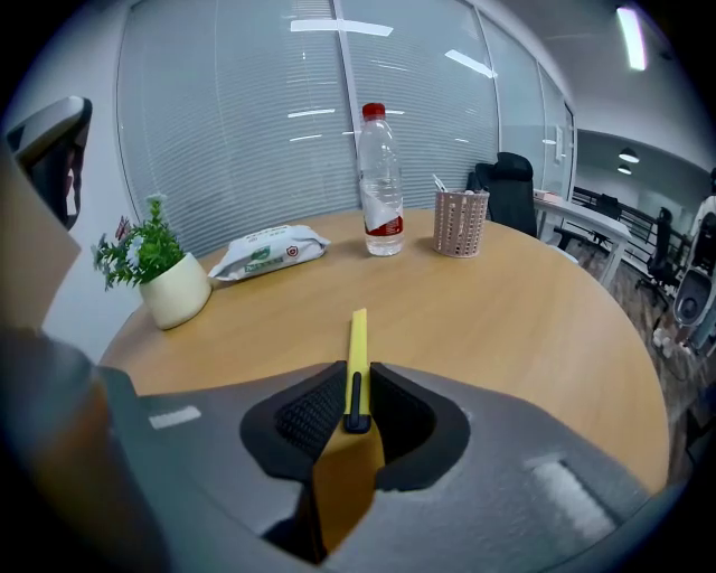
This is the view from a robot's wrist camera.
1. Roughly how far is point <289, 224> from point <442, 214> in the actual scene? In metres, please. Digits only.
0.598
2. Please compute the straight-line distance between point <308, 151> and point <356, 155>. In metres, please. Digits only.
0.205
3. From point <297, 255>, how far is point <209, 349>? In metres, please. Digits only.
0.183
